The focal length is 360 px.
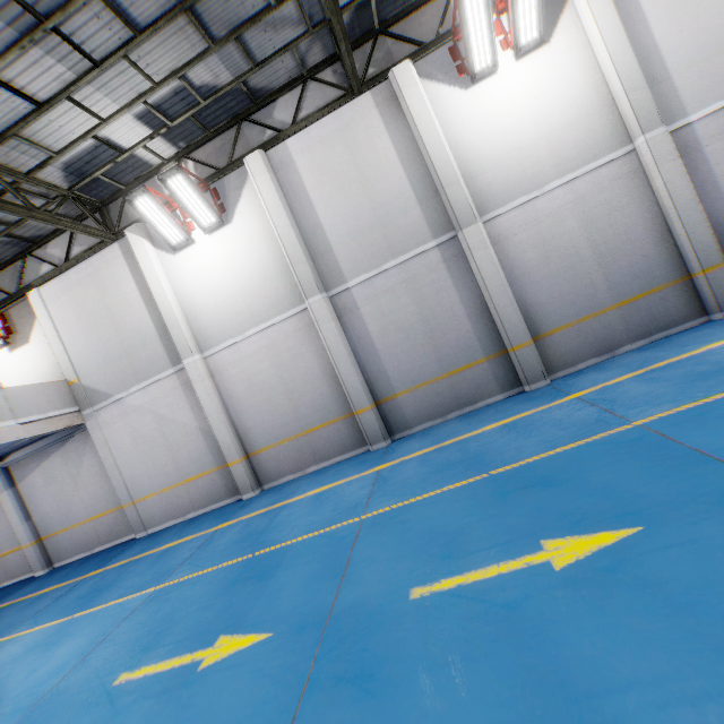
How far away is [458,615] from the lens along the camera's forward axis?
2.95 metres

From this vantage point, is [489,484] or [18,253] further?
[18,253]

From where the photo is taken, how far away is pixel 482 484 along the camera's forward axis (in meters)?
4.94

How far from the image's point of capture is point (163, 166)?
9625mm

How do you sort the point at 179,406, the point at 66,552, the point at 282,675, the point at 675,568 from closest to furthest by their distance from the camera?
the point at 675,568 → the point at 282,675 → the point at 179,406 → the point at 66,552

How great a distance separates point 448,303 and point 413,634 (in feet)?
22.9

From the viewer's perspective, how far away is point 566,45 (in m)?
7.79

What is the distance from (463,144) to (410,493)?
7713mm

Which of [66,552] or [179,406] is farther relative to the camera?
[66,552]

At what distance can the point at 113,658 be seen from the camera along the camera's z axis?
462cm

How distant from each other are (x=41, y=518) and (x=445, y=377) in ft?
44.5

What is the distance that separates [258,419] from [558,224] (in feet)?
28.7

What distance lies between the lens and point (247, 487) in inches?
386

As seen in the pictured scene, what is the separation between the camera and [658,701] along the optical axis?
187 cm

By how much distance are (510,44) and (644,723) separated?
10.8 meters

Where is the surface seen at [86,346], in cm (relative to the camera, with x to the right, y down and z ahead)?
(-806, -45, 1059)

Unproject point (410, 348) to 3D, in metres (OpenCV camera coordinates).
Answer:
(1.19, -0.32, 8.94)

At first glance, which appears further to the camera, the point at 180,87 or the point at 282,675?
the point at 180,87

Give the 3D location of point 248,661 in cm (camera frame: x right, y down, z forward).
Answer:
(-110, 289, 350)

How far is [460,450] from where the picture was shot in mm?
6523

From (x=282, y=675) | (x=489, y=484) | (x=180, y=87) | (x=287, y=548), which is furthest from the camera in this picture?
(x=180, y=87)

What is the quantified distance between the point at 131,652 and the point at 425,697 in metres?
4.25

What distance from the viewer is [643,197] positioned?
25.5 feet
